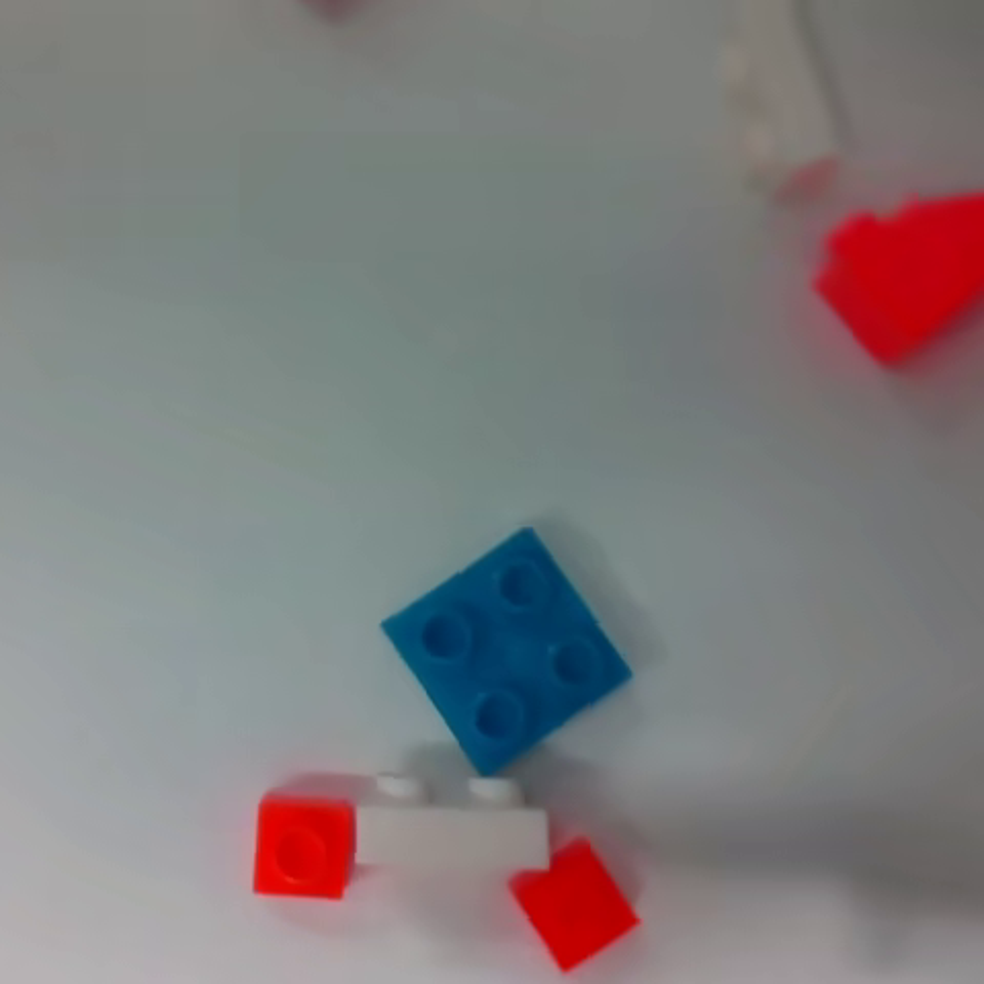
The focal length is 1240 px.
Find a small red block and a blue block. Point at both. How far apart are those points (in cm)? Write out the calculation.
Small red block: at (577, 907), depth ≈ 20.8 cm
Blue block: at (503, 644), depth ≈ 20.8 cm
Difference in the image plane ≈ 4.5 cm
Depth difference = 20.8 − 20.8 = 0.0 cm
Straight-line distance = √(difference in the image plane² + depth difference²) = √(4.5² + 0.0²) = 4.5 cm
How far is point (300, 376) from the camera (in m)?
0.22
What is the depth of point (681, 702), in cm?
21.5
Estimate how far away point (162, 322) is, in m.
0.22
